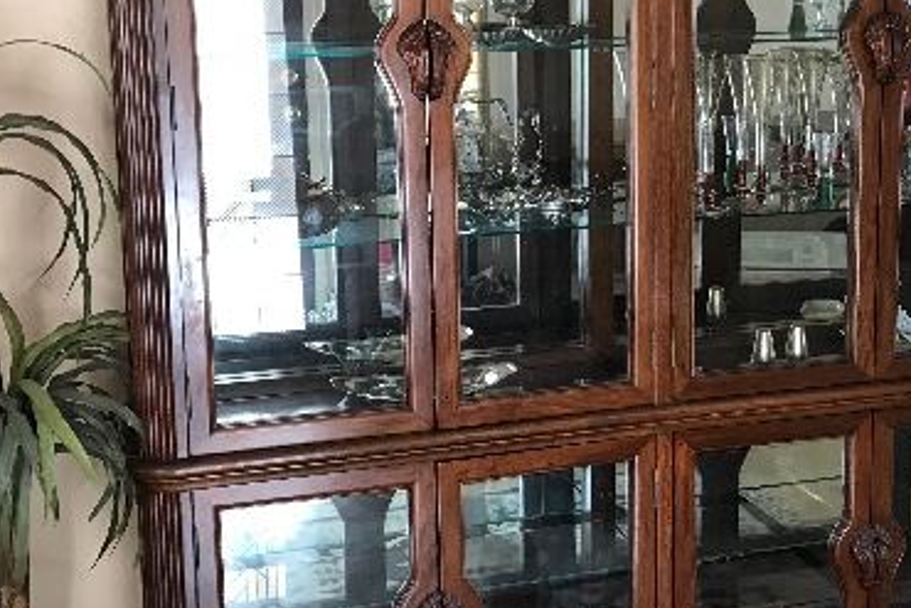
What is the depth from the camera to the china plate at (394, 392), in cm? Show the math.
Edges: (343, 392), (514, 376)
Real size parallel to the image plane ≈ 28.2 cm
Size in pixels = √((514 − 343)² + (392 − 376)²) = 172 px
Focal length ≈ 1360 px
Distance from the camera = focal length × real size / size in pixels = 1360 × 28.2 / 172 = 223.0 cm
